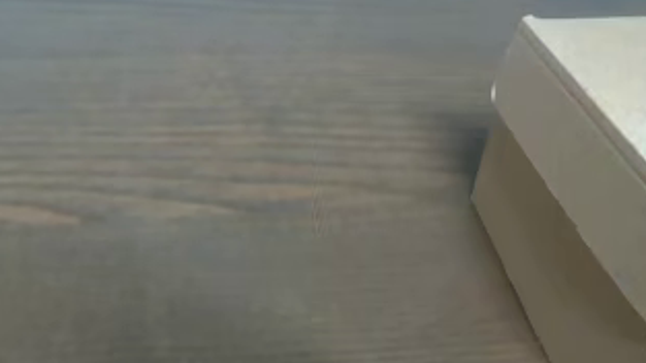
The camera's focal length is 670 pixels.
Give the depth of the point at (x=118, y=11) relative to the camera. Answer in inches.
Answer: 17.8 in.
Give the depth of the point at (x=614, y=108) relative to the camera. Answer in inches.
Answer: 8.7 in.
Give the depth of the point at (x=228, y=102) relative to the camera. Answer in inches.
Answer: 15.2 in.
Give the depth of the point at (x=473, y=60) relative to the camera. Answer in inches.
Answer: 17.2 in.
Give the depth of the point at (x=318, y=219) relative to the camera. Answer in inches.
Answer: 12.6 in.
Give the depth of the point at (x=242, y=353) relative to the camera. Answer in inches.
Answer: 10.3 in.
